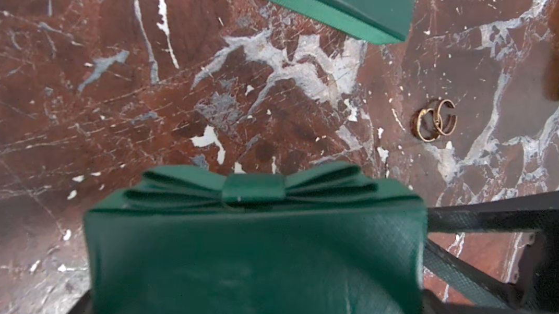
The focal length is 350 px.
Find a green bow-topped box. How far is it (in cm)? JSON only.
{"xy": [254, 276], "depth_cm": 8.5}
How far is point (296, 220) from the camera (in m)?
0.085
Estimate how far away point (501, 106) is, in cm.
23.2
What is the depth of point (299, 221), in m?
0.085
